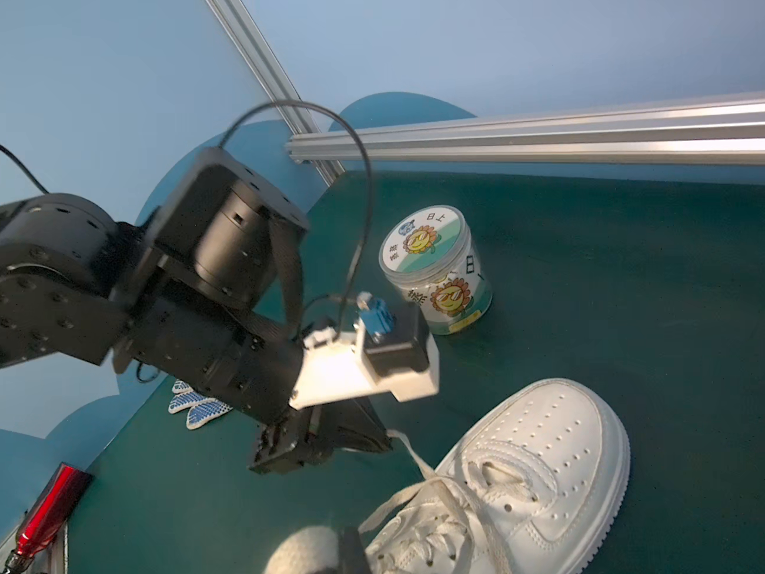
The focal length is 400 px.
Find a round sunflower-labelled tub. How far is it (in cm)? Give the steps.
Pixel: (429, 258)
Edge pixels: (408, 216), (469, 324)
Size in pixels = √((469 − 408)² + (324 − 216)²) = 124 px
Actual size ≈ 11.2 cm
Depth = focal length × actual size ÷ size in pixels = 400 × 11.2 ÷ 124 = 36.1 cm
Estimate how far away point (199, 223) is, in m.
0.19
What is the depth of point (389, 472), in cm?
33.7
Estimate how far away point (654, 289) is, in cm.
30.3
